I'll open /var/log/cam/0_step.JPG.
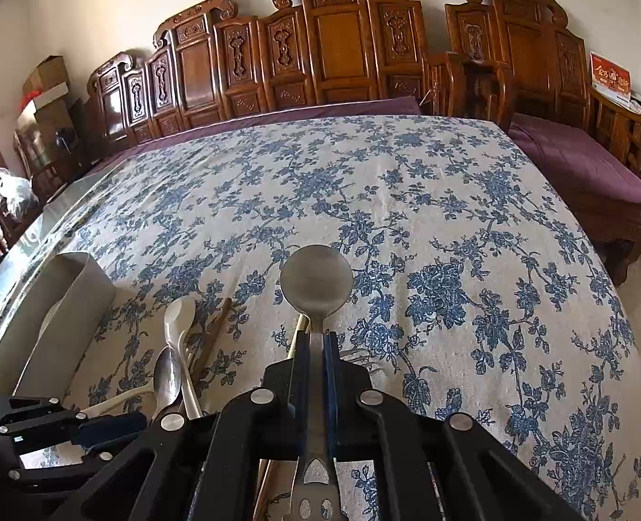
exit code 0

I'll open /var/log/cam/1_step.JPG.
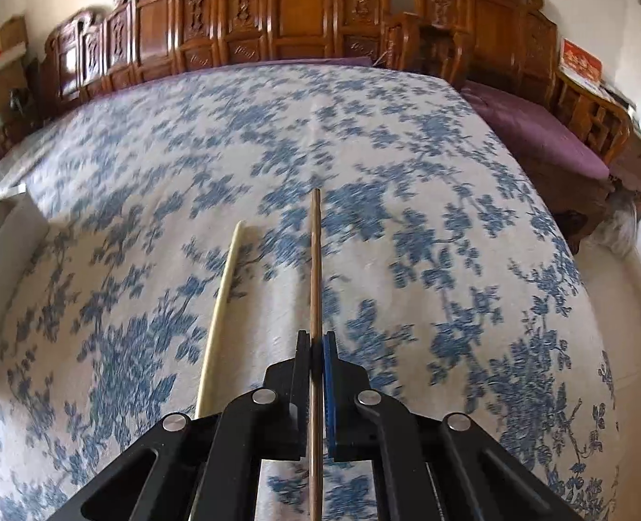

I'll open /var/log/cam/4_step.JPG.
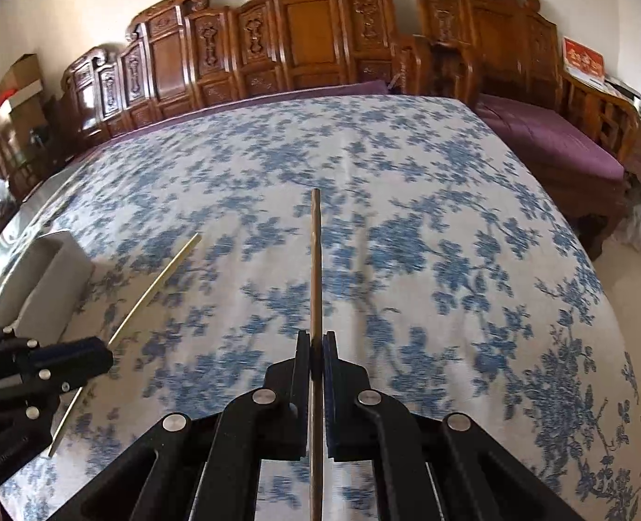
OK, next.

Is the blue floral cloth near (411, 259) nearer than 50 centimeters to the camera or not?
yep

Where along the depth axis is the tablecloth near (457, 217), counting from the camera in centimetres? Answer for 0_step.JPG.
I'd estimate 26.3 centimeters.

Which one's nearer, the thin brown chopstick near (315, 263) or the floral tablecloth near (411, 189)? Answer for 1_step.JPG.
The thin brown chopstick is closer to the camera.

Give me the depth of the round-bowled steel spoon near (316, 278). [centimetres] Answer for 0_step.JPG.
16.7 centimeters from the camera.

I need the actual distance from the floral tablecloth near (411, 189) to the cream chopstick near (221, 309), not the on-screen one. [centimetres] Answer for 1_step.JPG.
17.1 centimeters or so.

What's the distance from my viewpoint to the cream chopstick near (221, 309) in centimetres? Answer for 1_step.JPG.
It's about 15.2 centimeters away.

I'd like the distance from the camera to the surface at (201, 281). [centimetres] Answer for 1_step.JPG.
I'd say 16.7 centimeters.

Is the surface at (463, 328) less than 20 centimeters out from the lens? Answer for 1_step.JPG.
yep

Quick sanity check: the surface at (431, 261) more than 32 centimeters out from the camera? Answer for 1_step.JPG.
nope

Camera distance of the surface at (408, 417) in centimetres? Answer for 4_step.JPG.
Estimated at 6.9 centimeters.

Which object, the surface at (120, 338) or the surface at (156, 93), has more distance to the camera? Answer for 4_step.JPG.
the surface at (156, 93)

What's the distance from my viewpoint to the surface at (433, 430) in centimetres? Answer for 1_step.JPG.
Looks like 6.9 centimeters.

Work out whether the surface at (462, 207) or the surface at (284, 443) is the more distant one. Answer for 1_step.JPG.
The farther one is the surface at (462, 207).

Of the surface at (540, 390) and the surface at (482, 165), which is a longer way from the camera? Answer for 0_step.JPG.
I think the surface at (482, 165).

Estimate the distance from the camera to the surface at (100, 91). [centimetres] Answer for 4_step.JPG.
The camera is 109.3 centimeters from the surface at (100, 91).

